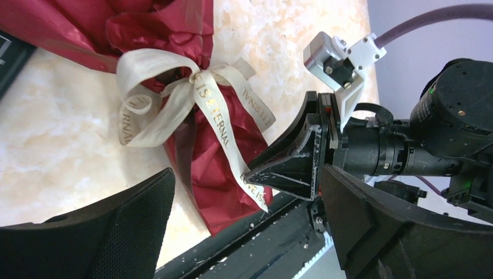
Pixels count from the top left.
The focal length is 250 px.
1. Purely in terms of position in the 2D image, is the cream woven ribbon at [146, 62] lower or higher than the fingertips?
higher
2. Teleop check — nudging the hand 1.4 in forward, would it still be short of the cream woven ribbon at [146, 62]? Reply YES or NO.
YES
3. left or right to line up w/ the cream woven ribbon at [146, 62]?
left
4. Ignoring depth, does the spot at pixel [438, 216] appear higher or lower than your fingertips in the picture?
lower
